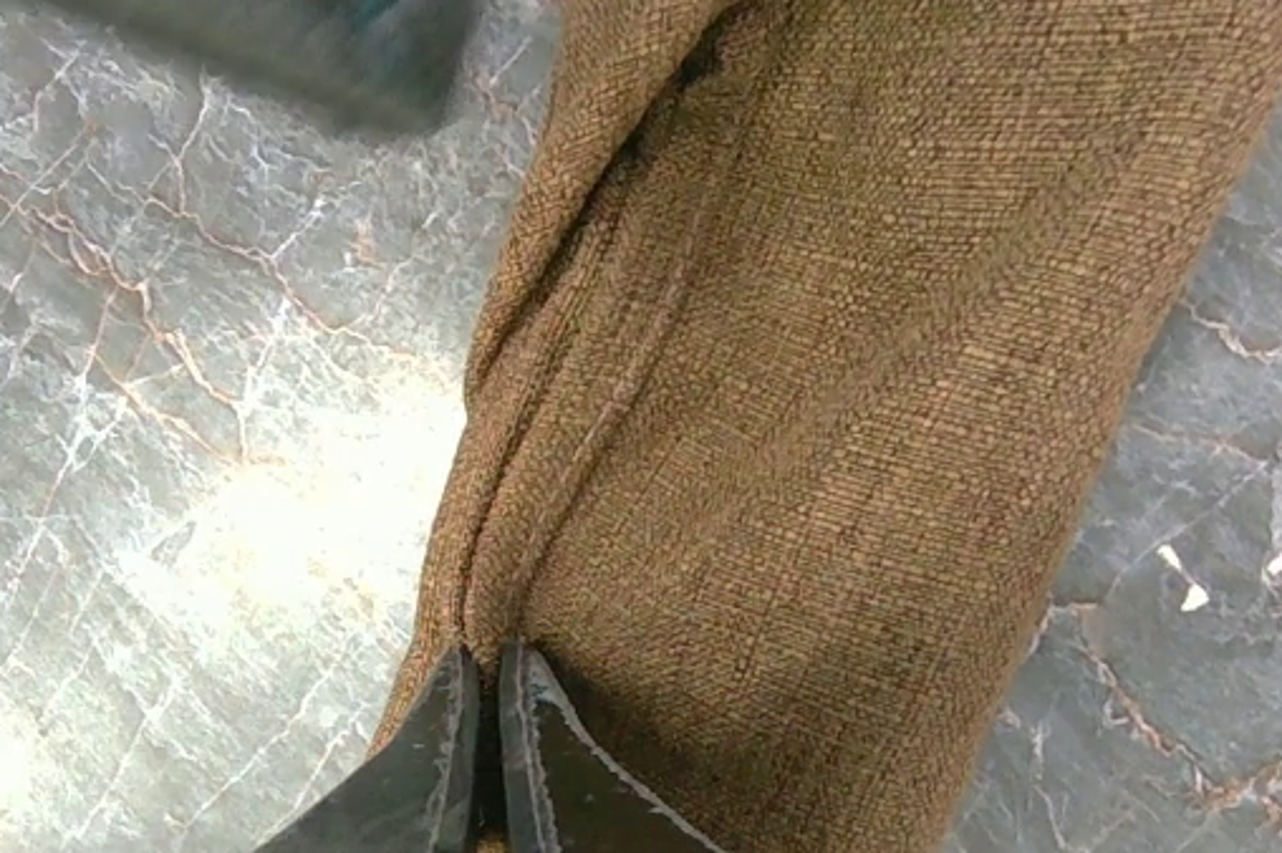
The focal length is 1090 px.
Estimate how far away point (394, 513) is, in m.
0.164
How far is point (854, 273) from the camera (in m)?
0.142
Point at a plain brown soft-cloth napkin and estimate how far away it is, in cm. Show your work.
Pixel: (892, 155)
Edges: (522, 195), (1112, 433)
Apparent span = √((1112 − 522)² + (433 − 195)²) = 636 px
True span ≈ 8.0 cm
Depth = focal length × true span / apparent span = 1090 × 8.0 / 636 = 13.7 cm
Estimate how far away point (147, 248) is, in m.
0.171
